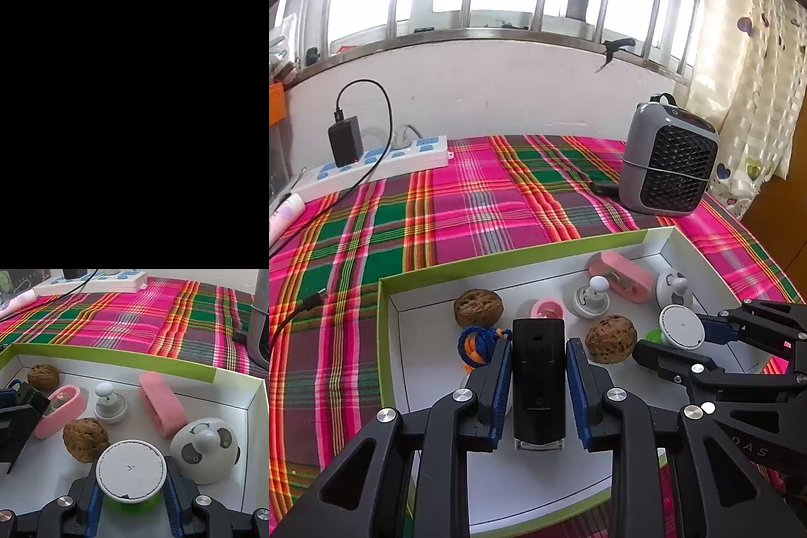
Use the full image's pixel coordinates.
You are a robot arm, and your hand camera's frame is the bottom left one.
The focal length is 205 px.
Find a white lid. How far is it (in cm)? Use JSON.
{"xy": [131, 470], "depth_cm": 9.4}
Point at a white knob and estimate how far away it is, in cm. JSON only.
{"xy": [110, 405], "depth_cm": 14.1}
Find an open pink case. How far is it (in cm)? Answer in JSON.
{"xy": [63, 414], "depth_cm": 14.8}
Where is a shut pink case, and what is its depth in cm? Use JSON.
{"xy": [161, 404], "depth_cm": 13.3}
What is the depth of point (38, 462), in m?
0.14
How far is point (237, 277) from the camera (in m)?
0.36
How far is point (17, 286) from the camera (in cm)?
42.5
